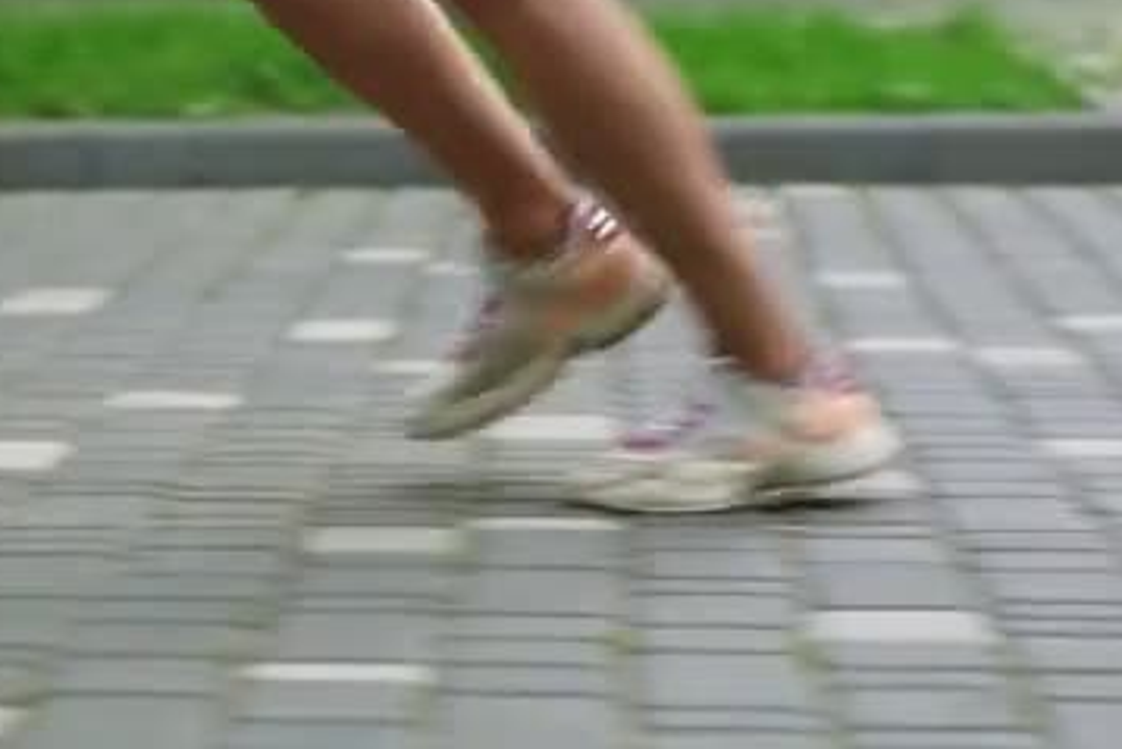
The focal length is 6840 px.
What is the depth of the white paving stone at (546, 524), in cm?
881.7
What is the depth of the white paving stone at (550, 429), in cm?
1032.5
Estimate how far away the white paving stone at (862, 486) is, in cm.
922.6
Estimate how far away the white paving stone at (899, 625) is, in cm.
766.8
